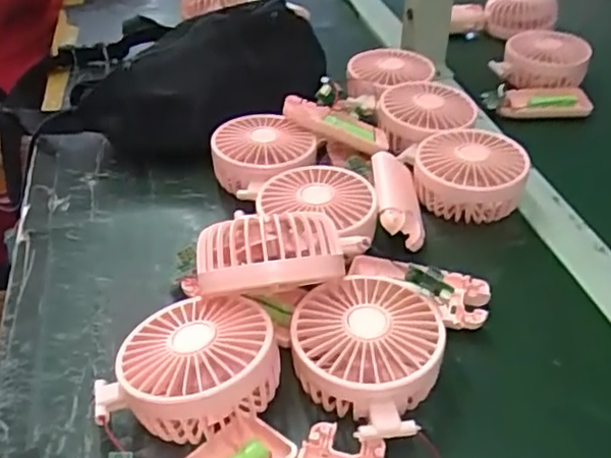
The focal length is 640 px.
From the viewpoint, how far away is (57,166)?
22.68 inches

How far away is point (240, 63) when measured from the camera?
2.011 feet

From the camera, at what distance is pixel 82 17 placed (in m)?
0.84

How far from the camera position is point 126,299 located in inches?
17.66

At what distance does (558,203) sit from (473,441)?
0.798ft

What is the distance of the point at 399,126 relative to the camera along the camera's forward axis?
56.2 cm

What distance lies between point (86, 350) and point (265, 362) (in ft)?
0.47

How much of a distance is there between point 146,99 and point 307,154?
0.541 ft

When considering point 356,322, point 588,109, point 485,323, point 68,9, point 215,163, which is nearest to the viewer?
point 356,322

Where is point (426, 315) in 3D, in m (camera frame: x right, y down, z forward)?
(0.071, 0.051, 0.378)

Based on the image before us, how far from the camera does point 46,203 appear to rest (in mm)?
532

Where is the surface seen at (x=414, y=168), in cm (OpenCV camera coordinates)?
(9.0, -5.0, 52.5)

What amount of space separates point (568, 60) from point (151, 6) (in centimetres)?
53.2

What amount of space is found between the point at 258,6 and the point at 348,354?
404mm

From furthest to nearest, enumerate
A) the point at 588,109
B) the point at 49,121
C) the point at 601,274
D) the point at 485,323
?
1. the point at 588,109
2. the point at 49,121
3. the point at 601,274
4. the point at 485,323

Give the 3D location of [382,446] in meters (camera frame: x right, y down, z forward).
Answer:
(0.041, 0.116, 0.342)

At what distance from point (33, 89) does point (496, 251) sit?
566 mm

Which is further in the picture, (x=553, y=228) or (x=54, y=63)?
(x=54, y=63)

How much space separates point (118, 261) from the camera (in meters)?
0.48

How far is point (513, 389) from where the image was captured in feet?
1.27

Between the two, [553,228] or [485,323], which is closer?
[485,323]

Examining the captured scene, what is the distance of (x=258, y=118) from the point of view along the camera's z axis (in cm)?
56.3

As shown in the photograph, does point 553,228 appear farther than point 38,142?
No
